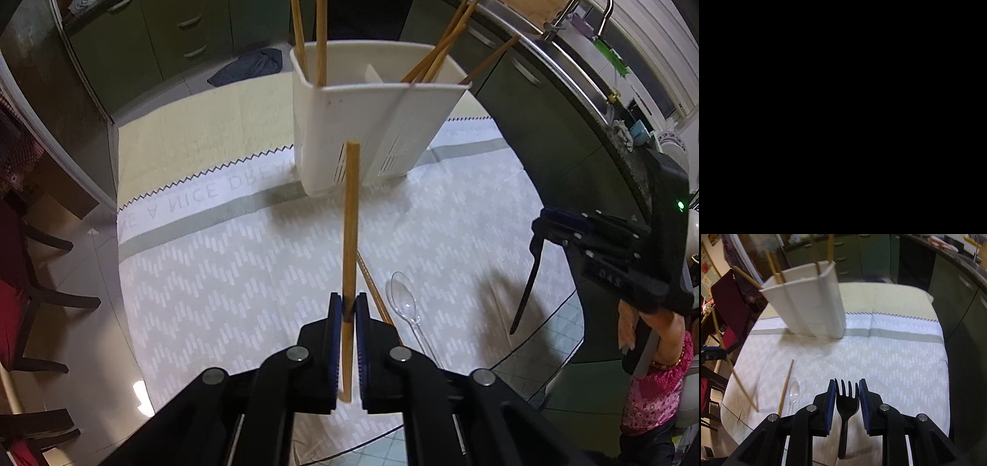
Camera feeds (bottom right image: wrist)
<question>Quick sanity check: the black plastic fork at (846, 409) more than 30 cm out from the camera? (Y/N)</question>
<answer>N</answer>
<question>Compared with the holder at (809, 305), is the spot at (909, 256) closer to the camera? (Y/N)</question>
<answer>N</answer>
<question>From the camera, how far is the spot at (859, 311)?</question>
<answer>32.1 cm from the camera.</answer>
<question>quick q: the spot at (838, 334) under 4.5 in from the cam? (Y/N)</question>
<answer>N</answer>
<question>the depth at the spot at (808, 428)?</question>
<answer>I'd say 6.1 cm.</answer>
